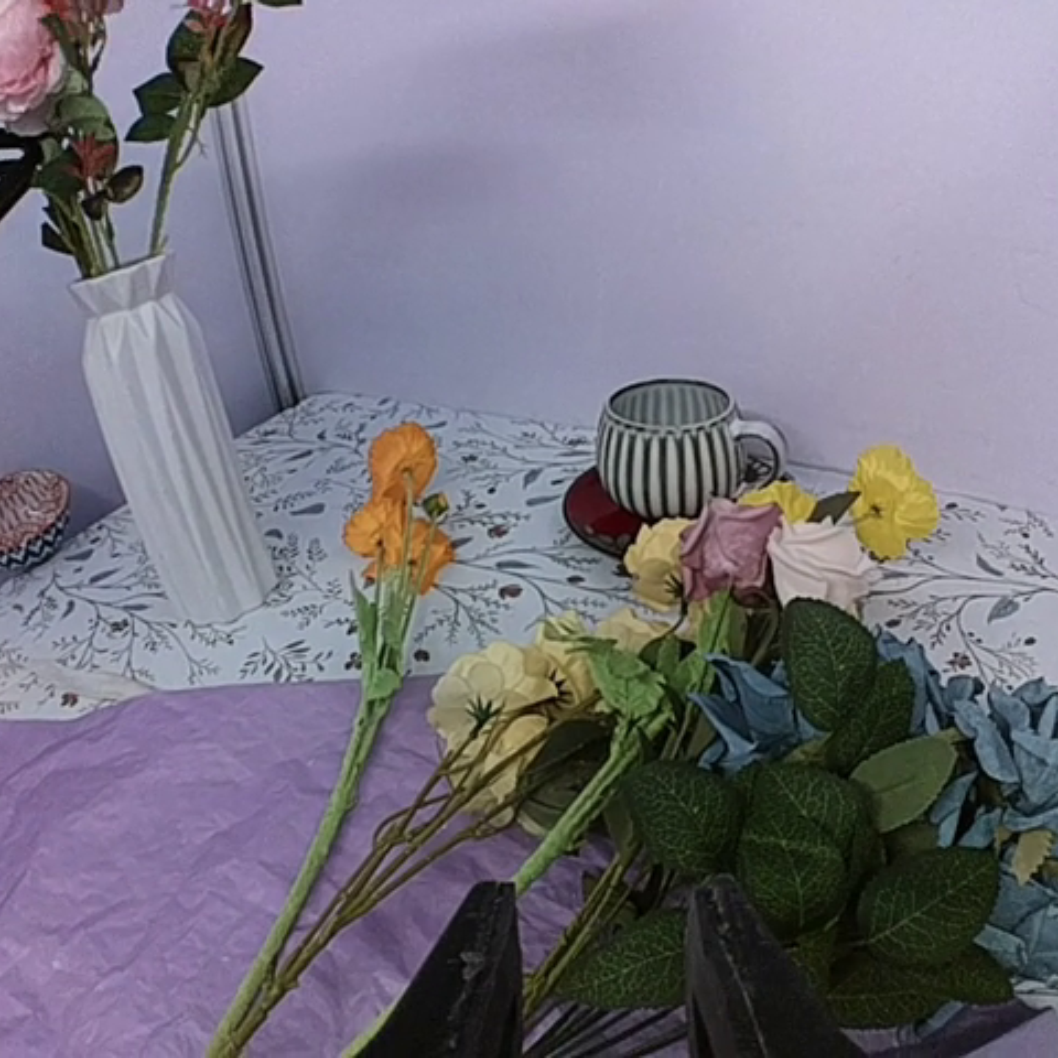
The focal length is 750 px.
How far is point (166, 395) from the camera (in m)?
0.384
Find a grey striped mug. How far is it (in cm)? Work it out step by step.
Position in the image: (668, 430)
Endpoints: (598, 449), (785, 449)
Apparent size = 785 - 598 = 187 px
True size ≈ 12.1 cm
Distance from the camera = focal length × true size / apparent size = 750 × 12.1 / 187 = 48.5 cm
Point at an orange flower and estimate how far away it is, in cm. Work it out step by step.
Position in the image: (404, 452)
Endpoints: (369, 461), (435, 461)
Apparent size = 435 - 369 = 66 px
True size ≈ 4.9 cm
Distance from the camera = focal length × true size / apparent size = 750 × 4.9 / 66 = 55.7 cm
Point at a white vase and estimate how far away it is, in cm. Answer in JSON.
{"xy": [164, 424], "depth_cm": 38.8}
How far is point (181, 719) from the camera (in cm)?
36.6
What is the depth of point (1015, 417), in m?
0.468
